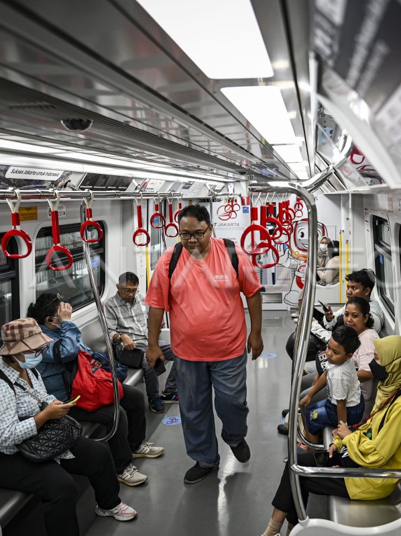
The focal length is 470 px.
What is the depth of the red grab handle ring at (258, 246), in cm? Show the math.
Edges: (240, 241), (271, 241)
Physical size ≈ 24.3 cm
Apparent size = 271 − 240 = 31 px
Depth = focal length × physical size / apparent size = 470 × 24.3 / 31 = 368.4 cm
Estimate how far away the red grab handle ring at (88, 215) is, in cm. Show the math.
Edges: (84, 198), (98, 243)
Physical size ≈ 34.9 cm
Apparent size = √((98 − 84)² + (243 − 198)²) = 47 px
Depth = focal length × physical size / apparent size = 470 × 34.9 / 47 = 349.0 cm
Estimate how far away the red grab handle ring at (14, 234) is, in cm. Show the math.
Edges: (11, 213), (30, 254)
Physical size ≈ 24.0 cm
Apparent size = √((30 − 11)² + (254 − 213)²) = 45 px
Depth = focal length × physical size / apparent size = 470 × 24.0 / 45 = 250.7 cm
